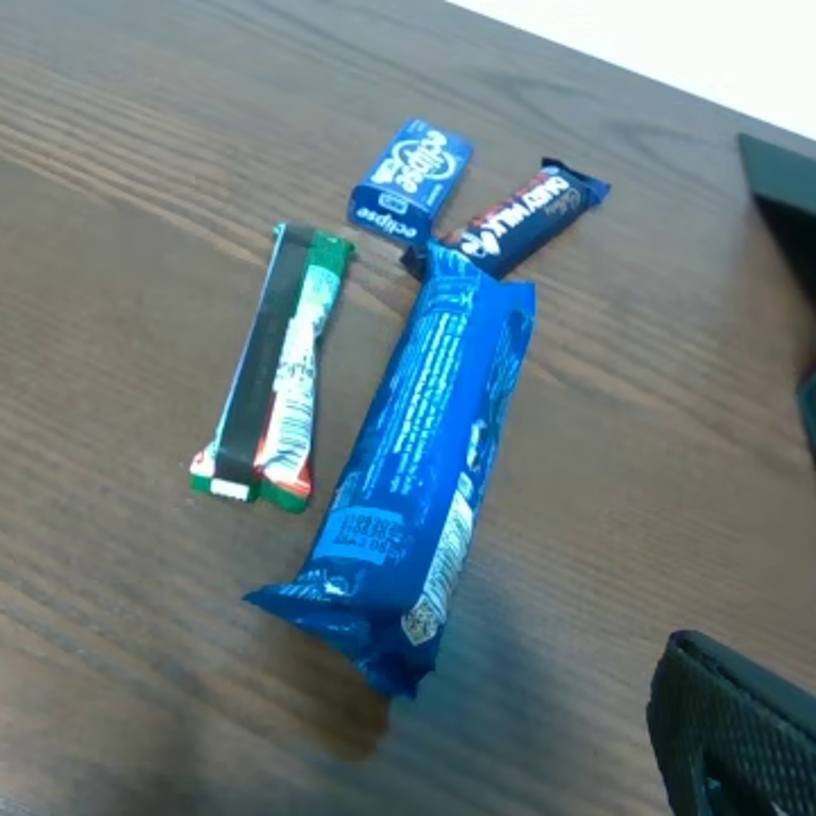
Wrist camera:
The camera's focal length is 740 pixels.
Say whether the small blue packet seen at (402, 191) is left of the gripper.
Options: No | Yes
No
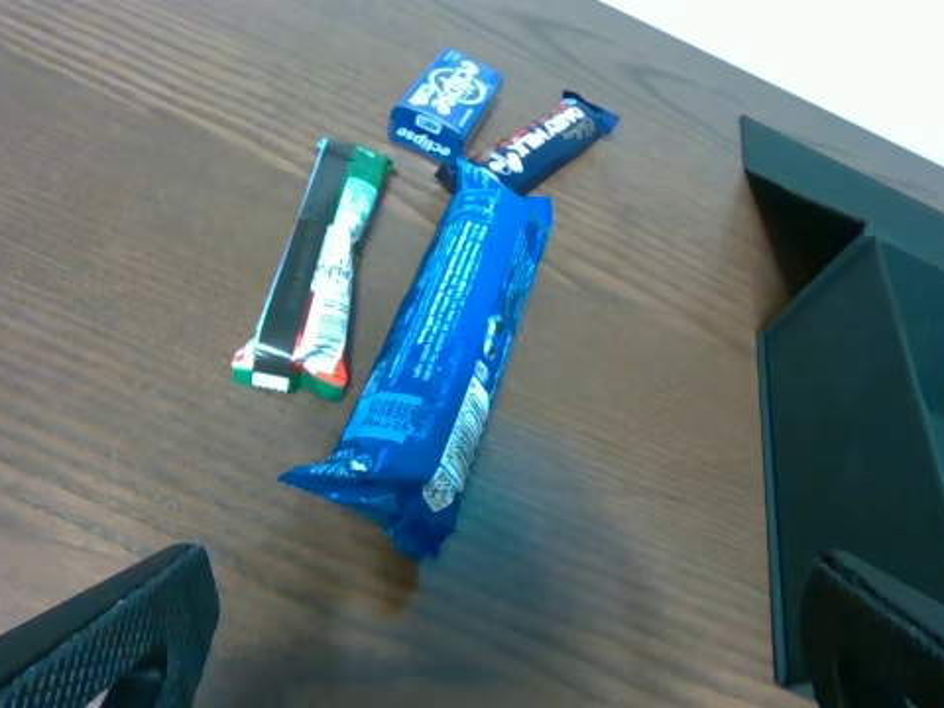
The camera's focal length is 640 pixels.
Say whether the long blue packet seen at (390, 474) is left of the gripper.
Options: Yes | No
Yes
